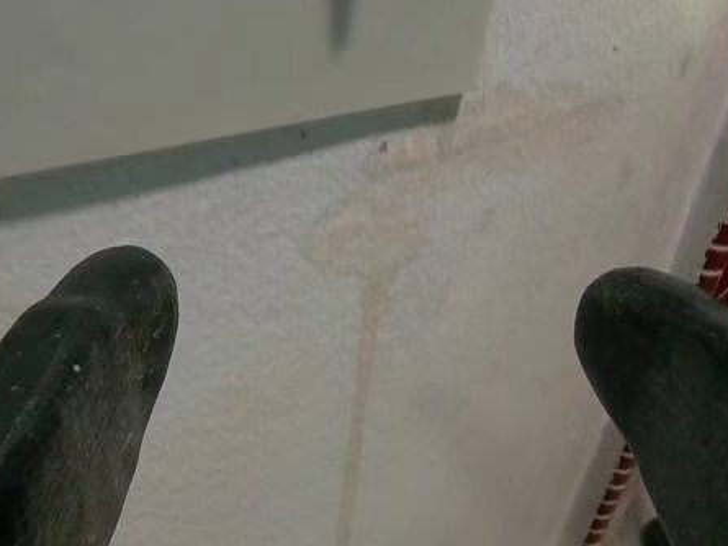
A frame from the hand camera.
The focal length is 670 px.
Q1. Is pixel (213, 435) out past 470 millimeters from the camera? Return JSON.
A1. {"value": false}

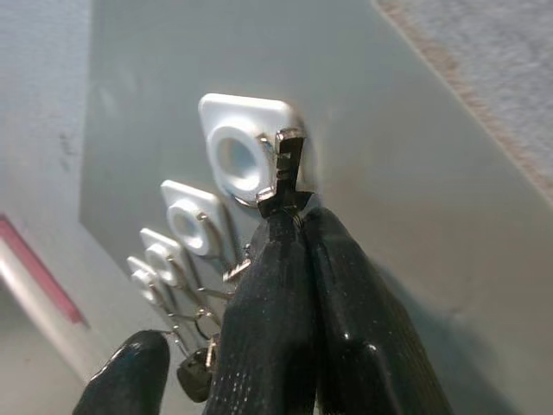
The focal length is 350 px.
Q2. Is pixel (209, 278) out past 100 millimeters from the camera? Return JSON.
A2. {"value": true}

